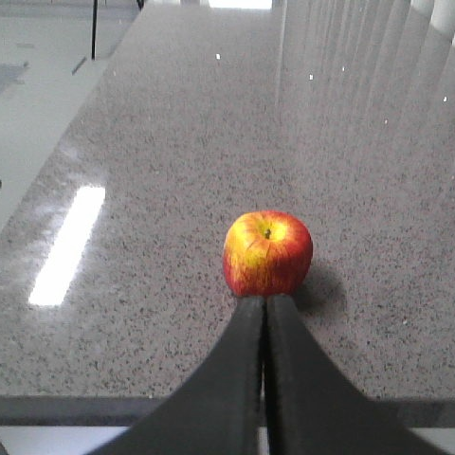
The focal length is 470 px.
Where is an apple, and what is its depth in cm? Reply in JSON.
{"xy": [268, 248], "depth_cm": 34.3}
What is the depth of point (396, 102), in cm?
72.6
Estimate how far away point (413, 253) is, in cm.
44.6
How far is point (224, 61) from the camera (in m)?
0.822
